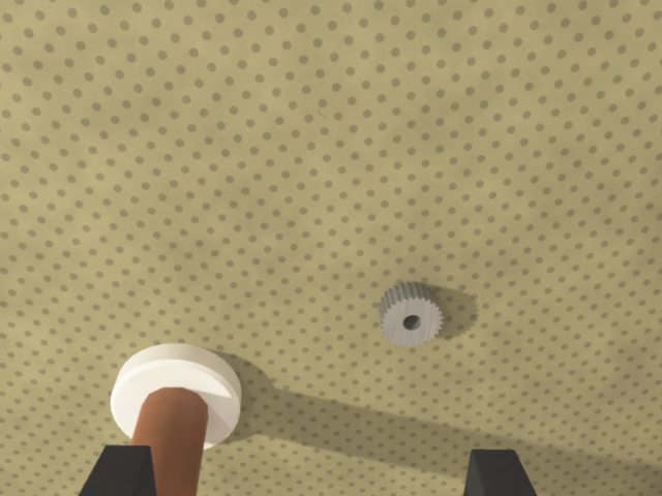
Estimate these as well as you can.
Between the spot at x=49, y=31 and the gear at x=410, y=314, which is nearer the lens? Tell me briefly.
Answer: The spot at x=49, y=31 is the nearer one.
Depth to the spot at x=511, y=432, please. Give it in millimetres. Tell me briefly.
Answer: Depth: 515 mm.
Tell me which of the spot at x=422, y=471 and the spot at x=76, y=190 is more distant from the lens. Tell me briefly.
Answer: That's the spot at x=422, y=471.
